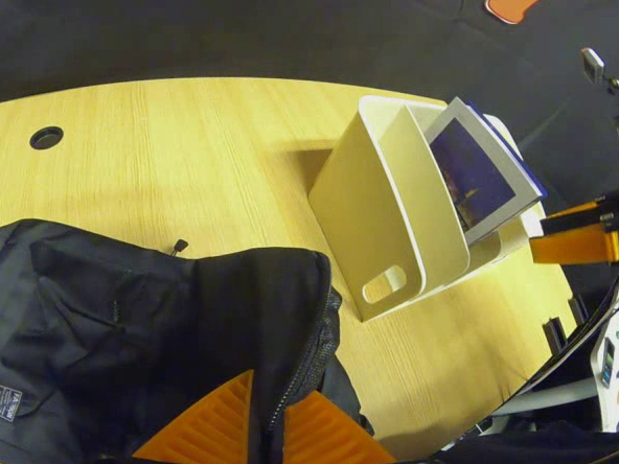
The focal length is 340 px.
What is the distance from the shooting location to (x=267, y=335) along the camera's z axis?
5.43 inches

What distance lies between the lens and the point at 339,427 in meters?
0.092

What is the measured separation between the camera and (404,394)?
1.299ft

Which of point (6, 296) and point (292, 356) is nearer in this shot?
point (292, 356)

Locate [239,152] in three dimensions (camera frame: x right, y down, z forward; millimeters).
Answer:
(-104, -141, 493)

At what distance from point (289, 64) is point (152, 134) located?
0.318m

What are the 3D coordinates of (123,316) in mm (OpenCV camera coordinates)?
(-168, 87, 262)

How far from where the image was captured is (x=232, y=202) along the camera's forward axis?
44.1 cm

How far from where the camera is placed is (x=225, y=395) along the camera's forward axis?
0.108 meters

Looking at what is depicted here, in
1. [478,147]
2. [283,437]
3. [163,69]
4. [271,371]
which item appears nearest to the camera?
[283,437]

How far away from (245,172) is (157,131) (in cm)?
16.2

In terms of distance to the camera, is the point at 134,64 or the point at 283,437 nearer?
the point at 283,437

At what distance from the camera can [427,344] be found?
44.9 centimetres

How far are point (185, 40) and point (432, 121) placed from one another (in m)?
0.409

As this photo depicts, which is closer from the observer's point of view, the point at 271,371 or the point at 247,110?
the point at 271,371

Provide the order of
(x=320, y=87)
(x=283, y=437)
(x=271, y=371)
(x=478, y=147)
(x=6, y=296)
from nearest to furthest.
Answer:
(x=283, y=437) < (x=271, y=371) < (x=6, y=296) < (x=478, y=147) < (x=320, y=87)

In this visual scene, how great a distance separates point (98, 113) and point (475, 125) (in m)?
0.553

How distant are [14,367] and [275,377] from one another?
10.32 inches

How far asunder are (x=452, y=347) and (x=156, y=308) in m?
0.433

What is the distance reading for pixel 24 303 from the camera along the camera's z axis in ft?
0.721

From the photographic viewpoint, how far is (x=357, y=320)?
1.391 ft

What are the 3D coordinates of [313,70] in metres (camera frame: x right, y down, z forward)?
(0.019, -0.382, 0.626)

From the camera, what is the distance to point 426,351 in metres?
0.442
